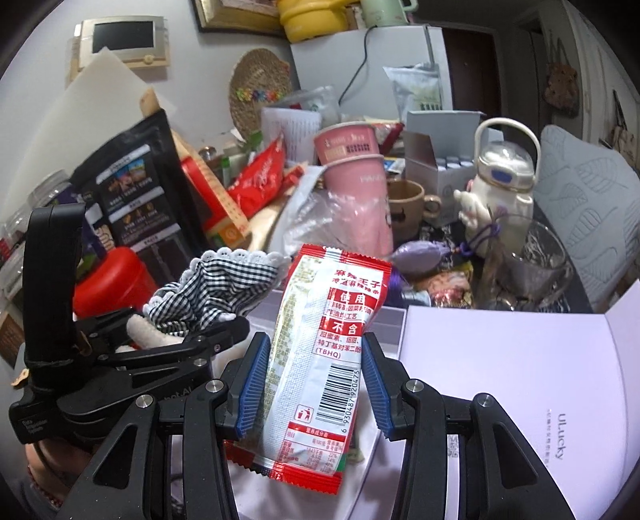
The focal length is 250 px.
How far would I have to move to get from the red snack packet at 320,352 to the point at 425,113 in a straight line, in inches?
Approx. 15.3 in

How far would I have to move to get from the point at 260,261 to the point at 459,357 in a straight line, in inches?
Approx. 6.3 in

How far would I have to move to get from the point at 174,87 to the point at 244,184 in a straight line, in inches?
Approx. 13.3 in

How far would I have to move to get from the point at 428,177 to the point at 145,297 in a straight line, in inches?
Approx. 16.1 in

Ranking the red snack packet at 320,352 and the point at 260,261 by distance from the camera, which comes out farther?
The point at 260,261

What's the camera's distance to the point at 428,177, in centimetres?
Approx. 33.2 cm

